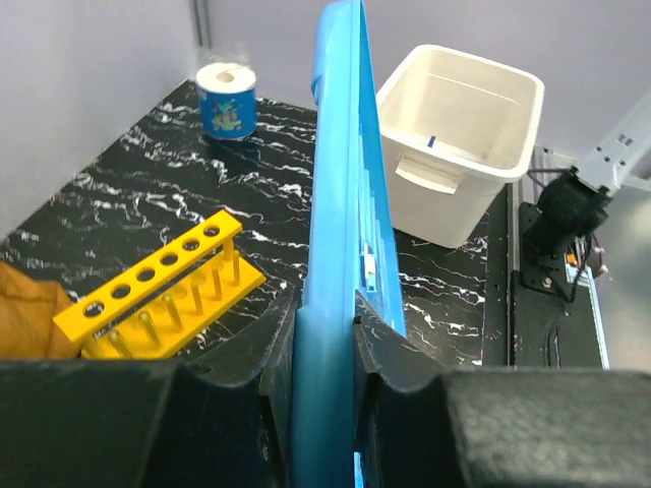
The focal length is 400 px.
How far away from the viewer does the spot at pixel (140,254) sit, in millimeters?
582mm.

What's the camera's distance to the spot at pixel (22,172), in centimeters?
57.8cm.

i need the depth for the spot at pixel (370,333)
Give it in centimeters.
9.8cm.

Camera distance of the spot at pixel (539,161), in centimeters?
83.9cm.

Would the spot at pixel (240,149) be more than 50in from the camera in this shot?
No.

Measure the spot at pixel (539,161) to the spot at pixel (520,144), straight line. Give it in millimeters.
306mm.

